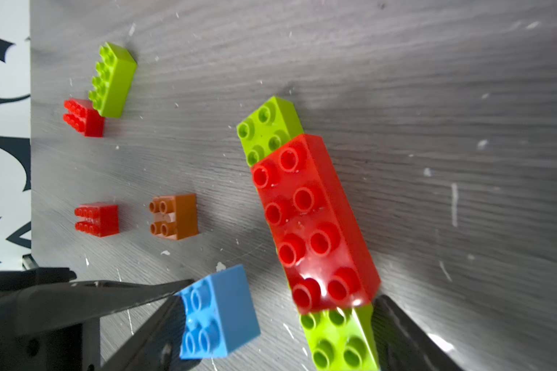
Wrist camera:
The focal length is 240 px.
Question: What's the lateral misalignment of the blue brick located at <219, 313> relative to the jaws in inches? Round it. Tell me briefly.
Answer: Probably 1 in to the left.

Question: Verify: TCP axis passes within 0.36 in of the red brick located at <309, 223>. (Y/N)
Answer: N

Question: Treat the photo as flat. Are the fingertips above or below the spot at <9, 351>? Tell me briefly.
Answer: In the photo, the fingertips are above the spot at <9, 351>.

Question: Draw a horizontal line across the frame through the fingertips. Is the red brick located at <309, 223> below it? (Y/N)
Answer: N.

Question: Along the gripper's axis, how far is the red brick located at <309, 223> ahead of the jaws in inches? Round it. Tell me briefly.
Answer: Estimated 1 in.

